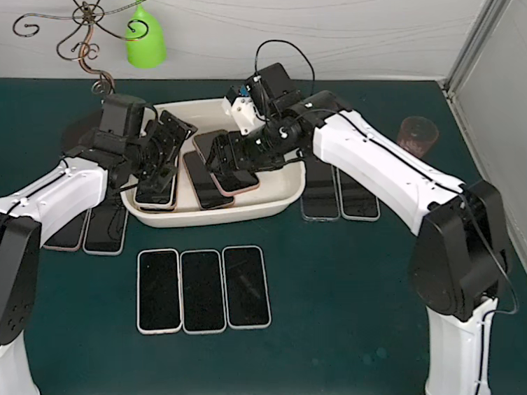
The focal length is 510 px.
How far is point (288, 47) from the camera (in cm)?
73.6
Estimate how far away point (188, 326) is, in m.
0.858
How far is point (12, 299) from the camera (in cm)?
48.8
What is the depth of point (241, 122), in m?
0.835
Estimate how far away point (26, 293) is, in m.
0.513
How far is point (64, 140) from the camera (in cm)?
111.0
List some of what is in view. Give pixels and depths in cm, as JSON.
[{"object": "black wire cup stand", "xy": [77, 44], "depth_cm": 84.3}, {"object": "green plastic goblet", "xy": [145, 46], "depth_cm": 101.5}]
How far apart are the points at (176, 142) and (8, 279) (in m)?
0.398
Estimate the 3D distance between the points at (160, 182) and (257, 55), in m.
0.302
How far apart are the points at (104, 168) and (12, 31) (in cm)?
34.9
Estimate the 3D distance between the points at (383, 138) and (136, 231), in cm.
52.9
